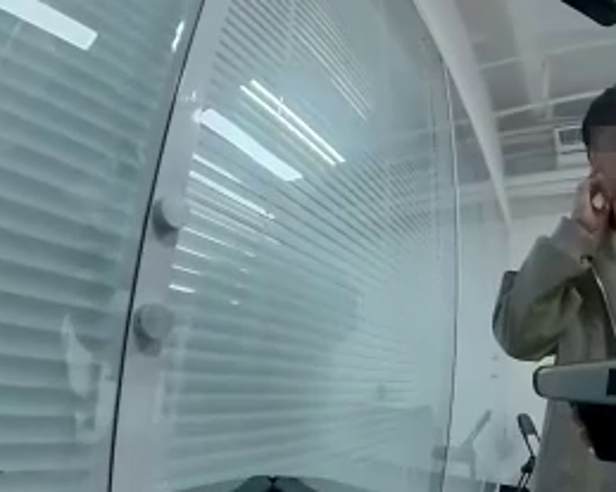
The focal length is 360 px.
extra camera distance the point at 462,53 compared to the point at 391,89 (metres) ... 1.36
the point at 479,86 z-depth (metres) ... 2.75
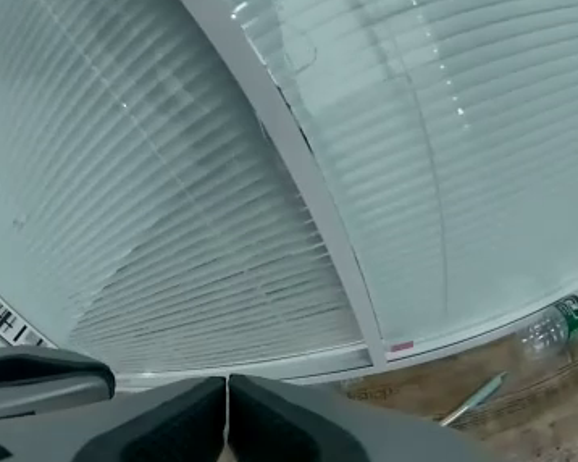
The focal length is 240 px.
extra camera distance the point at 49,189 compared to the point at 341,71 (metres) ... 0.07
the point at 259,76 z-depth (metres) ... 0.25
